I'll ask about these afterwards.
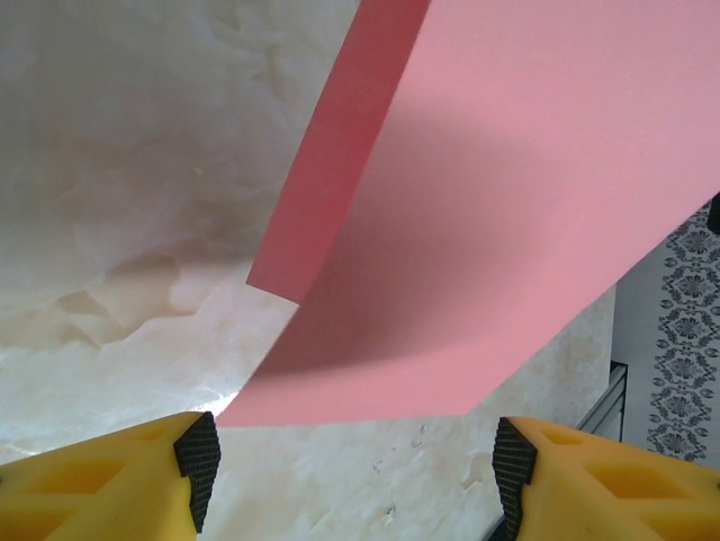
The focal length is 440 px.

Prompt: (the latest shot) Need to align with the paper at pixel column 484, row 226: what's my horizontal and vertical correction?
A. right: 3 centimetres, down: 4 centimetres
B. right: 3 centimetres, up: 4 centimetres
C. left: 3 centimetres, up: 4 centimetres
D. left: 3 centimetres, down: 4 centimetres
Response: B.

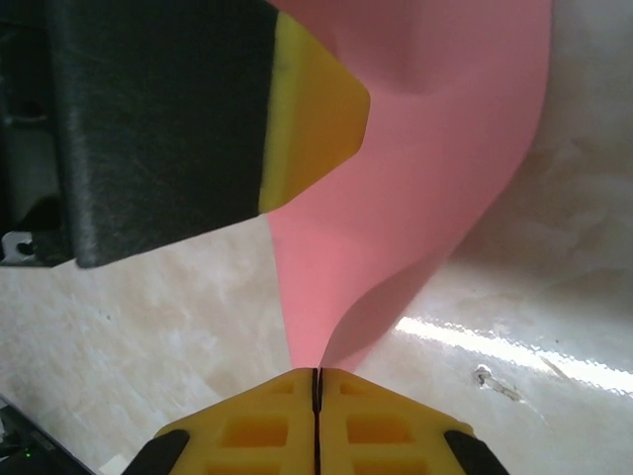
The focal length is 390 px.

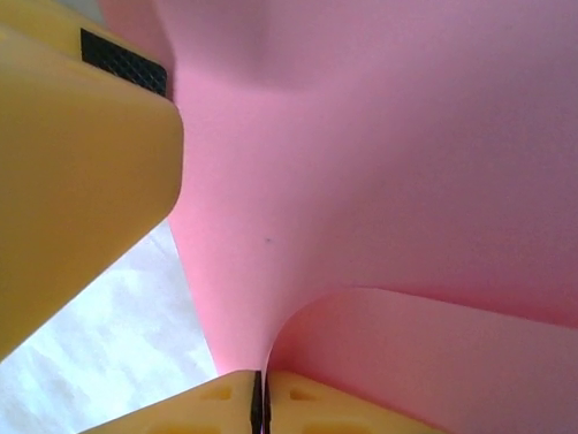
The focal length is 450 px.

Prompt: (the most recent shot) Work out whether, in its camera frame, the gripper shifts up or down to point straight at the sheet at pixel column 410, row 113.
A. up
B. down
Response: A.

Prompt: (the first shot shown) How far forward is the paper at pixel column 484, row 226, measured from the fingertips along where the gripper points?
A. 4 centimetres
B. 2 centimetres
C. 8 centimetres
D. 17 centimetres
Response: B.

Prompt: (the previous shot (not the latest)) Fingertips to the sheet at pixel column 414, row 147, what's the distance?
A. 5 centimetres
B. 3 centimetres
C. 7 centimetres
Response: C.

